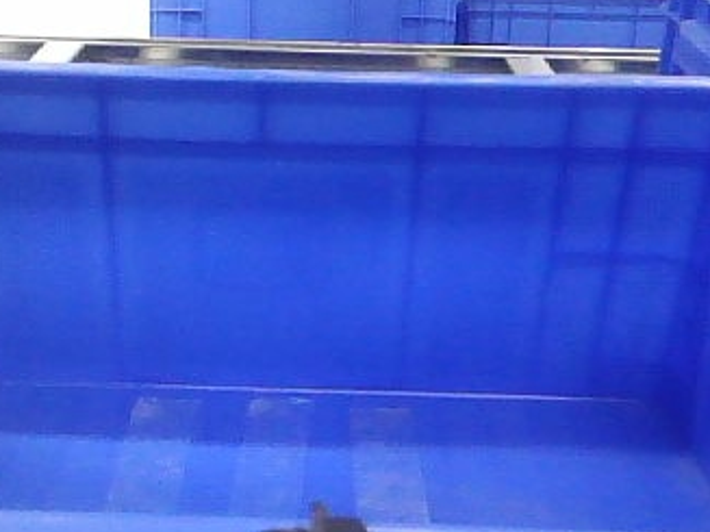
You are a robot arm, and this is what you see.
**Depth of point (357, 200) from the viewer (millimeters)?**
483 mm

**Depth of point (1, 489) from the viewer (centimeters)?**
44.8 cm

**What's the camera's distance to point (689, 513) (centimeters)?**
45.7 cm

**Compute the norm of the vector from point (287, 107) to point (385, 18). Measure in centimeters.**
89.2 cm

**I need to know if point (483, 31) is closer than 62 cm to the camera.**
nope

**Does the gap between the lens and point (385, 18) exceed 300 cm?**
nope

